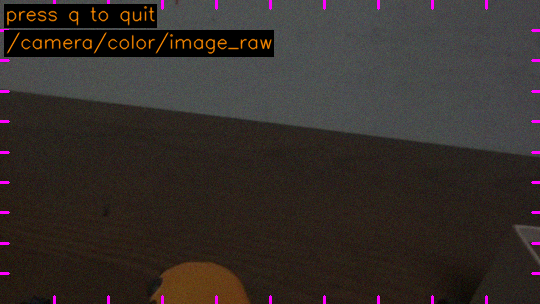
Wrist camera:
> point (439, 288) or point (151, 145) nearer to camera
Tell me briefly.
Point (439, 288), it seems.
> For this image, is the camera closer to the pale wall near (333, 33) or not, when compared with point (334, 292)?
No.
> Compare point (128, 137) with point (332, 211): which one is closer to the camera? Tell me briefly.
Closer: point (332, 211)
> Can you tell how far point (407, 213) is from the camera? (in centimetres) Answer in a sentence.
It's 44.4 cm away.
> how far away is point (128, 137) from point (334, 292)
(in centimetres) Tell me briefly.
Straight line: 35.1 cm.
